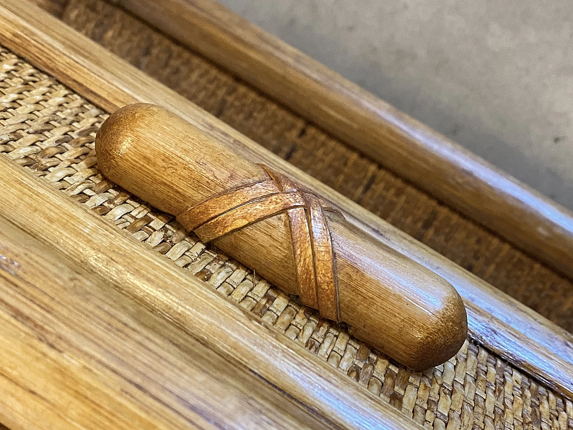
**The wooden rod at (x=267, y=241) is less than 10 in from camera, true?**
yes

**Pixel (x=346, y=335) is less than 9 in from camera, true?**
yes

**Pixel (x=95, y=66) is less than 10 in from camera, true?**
yes

